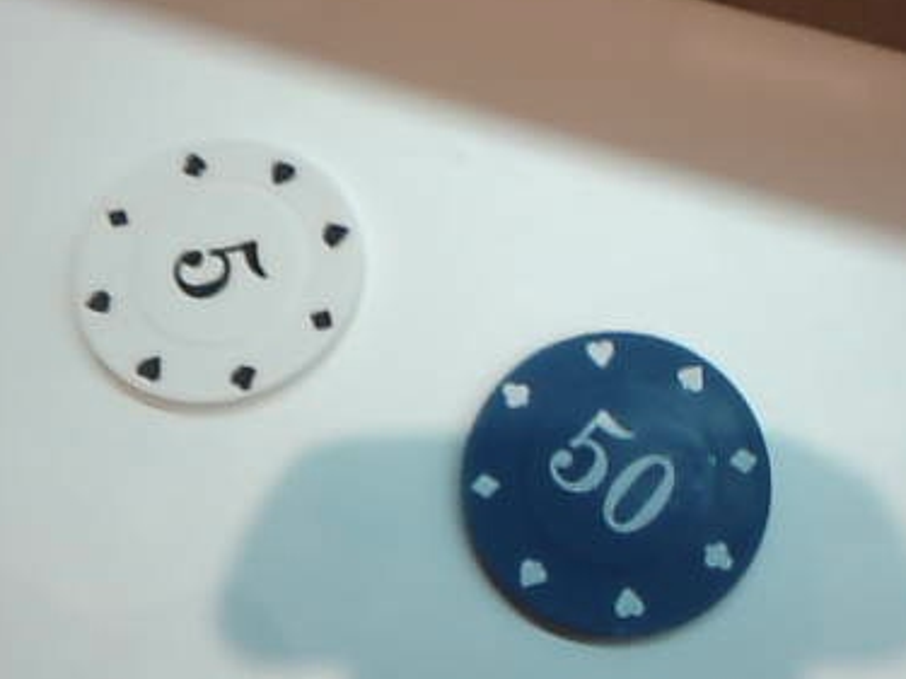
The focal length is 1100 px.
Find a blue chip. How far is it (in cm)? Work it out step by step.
Location: (614, 465)
Endpoints: (462, 485), (769, 485)
Span in pixels = 769 − 462 = 307 px
Actual span ≈ 3.8 cm
Depth = focal length × actual span ÷ span in pixels = 1100 × 3.8 ÷ 307 = 13.6 cm
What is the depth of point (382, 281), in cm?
14.9
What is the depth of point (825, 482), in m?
0.139
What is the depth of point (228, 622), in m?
0.135
